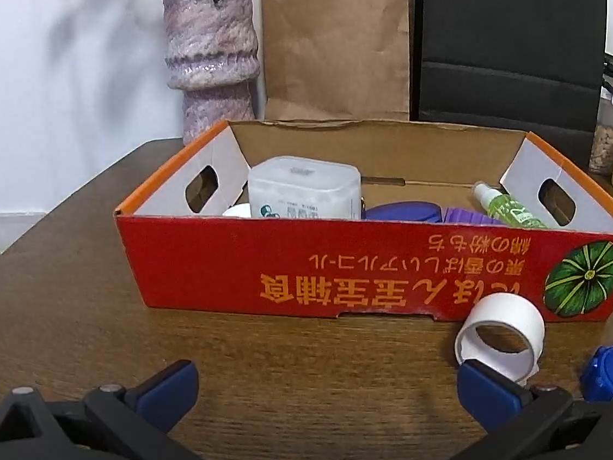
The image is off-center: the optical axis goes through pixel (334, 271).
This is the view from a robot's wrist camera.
With the camera at the origin and axes x right, y down, z forward, what are the coordinates of the vase in millimetres?
=> (-152, -264, 468)
Where is the white tape roll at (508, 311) located with respect to the camera? Answer as x, y, z in millimetres, with axes x right, y down, z forward.
=> (89, 24, 187)
Measured from the camera, what are the coordinates of the white jar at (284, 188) along x right, y down, z forward? Please use millimetres.
=> (-25, -42, 223)
